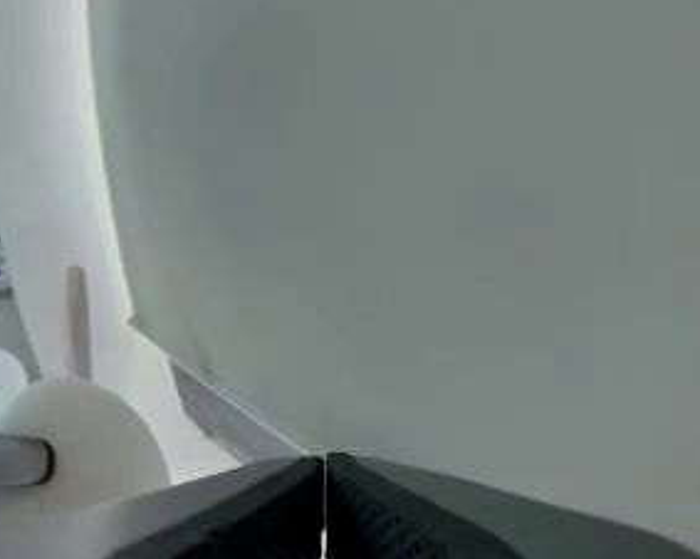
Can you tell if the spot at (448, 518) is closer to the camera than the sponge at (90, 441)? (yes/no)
Yes
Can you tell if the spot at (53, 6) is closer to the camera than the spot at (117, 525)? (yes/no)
No
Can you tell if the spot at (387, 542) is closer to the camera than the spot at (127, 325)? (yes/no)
Yes
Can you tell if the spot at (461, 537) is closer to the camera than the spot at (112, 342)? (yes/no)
Yes
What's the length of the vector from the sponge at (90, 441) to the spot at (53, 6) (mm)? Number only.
620
